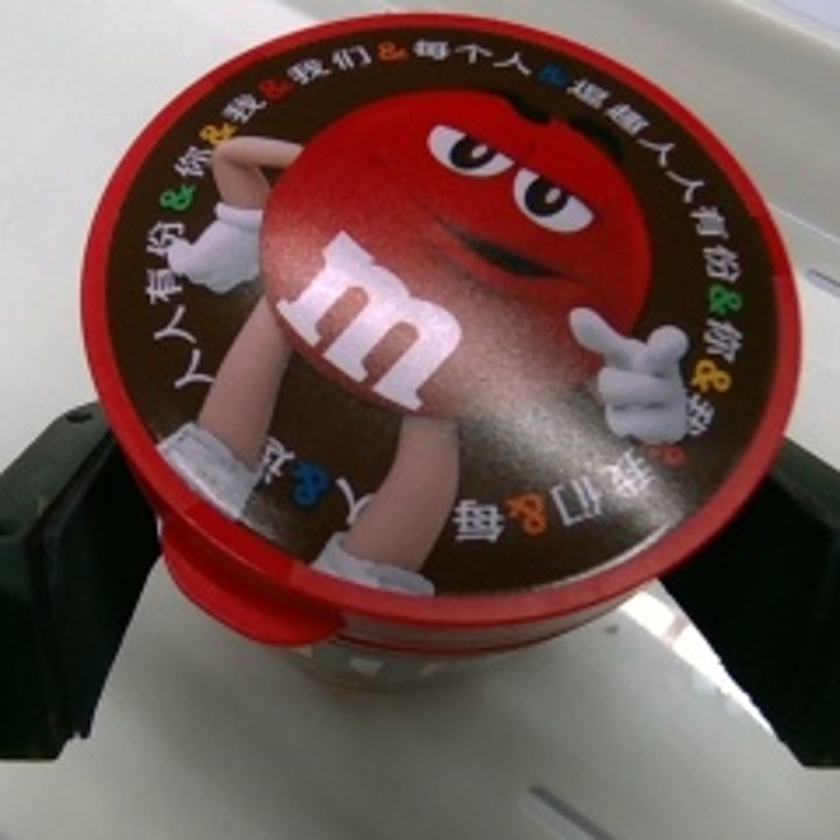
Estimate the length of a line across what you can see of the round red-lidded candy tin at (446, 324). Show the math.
Physical span ≈ 6.4 cm
Opposite edges: (127, 453), (760, 199)
Apparent span = sqrt((760 - 127)^2 + (453 - 199)^2) = 682 px
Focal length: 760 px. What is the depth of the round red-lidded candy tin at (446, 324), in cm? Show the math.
Distance = focal length * physical span / apparent span = 760 * 6.4 / 682 = 7.1 cm
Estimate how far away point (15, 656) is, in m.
0.066
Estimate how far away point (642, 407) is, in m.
0.065
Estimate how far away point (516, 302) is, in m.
0.068
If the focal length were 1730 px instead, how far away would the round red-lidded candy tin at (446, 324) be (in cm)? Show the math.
Distance = focal length * physical span / apparent span = 1730 * 6.4 / 682 = 16.2 cm
